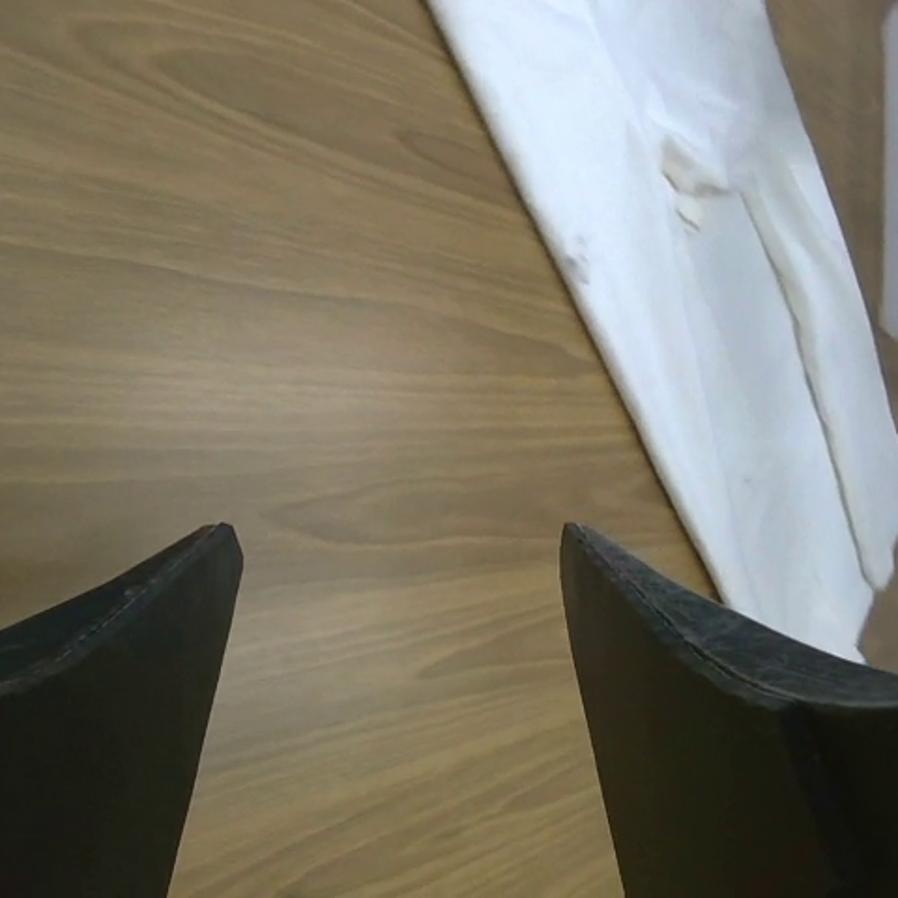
Question: How far apart sideways are the gripper tips and the cloth @ x=644, y=120, and in what direction in metres? Roughly is fine. Digits only. Positive means right.
Answer: +0.12

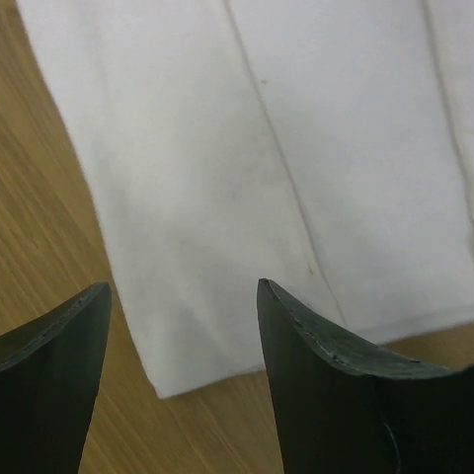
Question: How far apart sideways are the gripper tips and the cloth @ x=257, y=140, and in what direction in metres? Roughly is fine. Digits only. Count right as positive.
Answer: +0.03

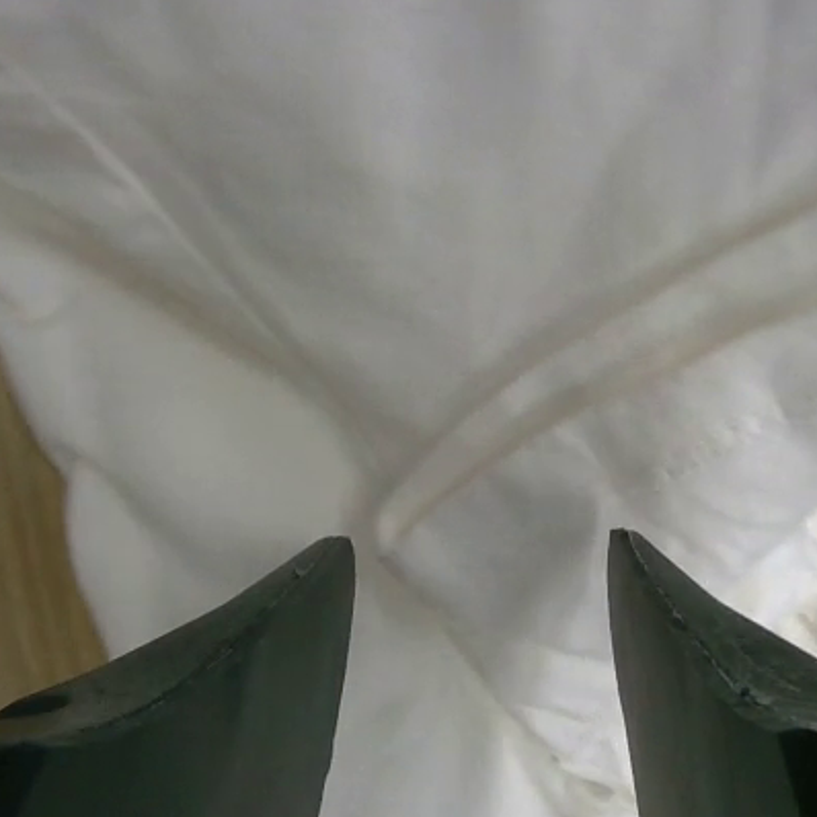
Question: How far apart sideways are the gripper tips and the cloth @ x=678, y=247, and in what direction in metres? Roughly is fine. Digits only. Use signs: + is right.
Answer: +0.04

